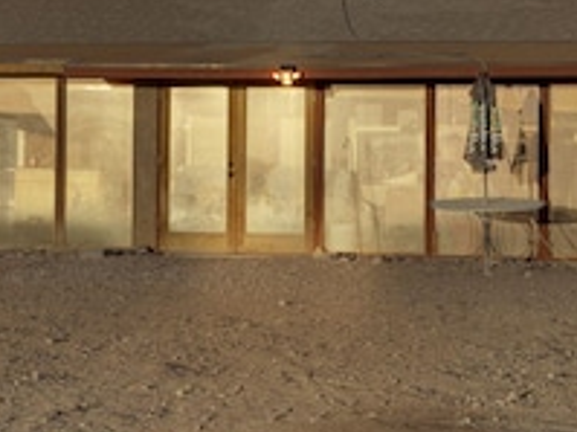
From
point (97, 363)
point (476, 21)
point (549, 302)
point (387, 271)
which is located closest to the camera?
point (97, 363)

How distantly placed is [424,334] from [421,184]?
7.13 meters

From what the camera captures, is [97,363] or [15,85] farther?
[15,85]

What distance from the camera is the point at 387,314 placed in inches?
505

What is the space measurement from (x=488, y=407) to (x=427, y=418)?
521 millimetres

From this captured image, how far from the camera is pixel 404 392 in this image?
366 inches

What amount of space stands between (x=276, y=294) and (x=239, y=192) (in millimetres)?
4853

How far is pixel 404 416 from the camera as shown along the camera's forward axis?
28.1ft

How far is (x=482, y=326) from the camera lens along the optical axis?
39.9 ft

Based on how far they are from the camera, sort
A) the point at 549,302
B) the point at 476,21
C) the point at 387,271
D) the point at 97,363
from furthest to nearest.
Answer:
the point at 476,21 > the point at 387,271 > the point at 549,302 > the point at 97,363

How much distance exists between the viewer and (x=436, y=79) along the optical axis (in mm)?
18301

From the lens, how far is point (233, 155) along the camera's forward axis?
746 inches

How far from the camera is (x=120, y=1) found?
22.4 m

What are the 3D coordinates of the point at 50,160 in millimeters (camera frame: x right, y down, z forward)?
(-3177, -735, 19269)

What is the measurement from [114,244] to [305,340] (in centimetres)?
823

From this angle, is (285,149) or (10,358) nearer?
(10,358)

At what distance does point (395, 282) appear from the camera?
50.7 ft

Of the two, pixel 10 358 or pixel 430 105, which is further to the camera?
pixel 430 105

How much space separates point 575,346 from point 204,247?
856cm

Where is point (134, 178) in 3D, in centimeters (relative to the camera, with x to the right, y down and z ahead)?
(-203, -50, 1906)

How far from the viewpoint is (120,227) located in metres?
19.1

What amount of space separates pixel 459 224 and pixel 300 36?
396cm

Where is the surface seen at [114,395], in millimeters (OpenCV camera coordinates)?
(-1102, 1137, 9091)
